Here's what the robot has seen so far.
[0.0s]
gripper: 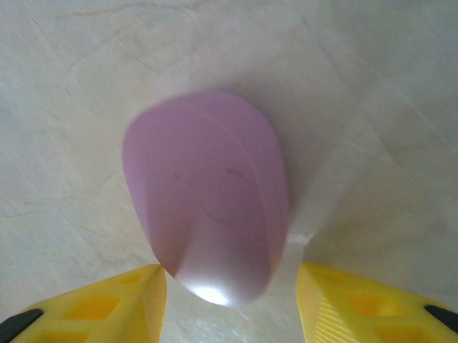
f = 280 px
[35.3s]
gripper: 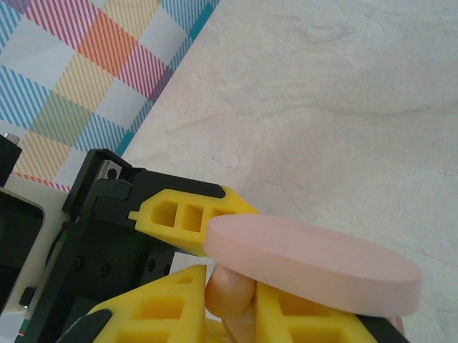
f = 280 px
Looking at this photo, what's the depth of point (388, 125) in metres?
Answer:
Around 0.317 meters.
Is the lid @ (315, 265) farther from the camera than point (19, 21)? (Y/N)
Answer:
N.
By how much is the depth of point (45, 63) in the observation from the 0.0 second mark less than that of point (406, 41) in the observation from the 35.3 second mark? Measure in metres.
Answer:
0.229 meters.
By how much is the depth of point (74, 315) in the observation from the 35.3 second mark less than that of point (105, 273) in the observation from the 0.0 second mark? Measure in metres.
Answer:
0.052 meters.
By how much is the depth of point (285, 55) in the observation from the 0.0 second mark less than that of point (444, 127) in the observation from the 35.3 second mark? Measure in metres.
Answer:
0.217 meters.
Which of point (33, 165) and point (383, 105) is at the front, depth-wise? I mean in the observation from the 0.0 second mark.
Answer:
Point (383, 105).
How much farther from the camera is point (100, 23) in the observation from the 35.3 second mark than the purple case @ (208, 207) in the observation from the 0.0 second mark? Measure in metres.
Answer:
0.459 meters.
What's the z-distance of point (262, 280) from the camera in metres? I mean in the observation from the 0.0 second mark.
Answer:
Around 0.070 meters.
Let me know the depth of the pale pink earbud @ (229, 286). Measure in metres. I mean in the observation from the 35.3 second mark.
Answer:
Around 0.078 meters.
